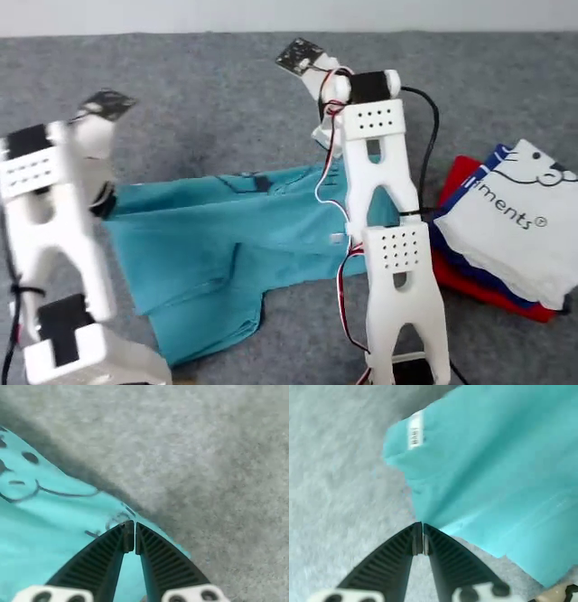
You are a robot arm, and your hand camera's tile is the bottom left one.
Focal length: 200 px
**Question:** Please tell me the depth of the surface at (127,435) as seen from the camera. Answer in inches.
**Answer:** Around 6.5 in

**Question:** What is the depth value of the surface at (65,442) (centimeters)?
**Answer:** Around 15.8 cm

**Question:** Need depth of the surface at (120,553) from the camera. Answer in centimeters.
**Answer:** Around 11.1 cm

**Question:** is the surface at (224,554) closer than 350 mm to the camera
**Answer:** Yes

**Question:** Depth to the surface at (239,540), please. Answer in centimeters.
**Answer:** Around 20.5 cm

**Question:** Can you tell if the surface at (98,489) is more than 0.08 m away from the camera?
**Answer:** Yes

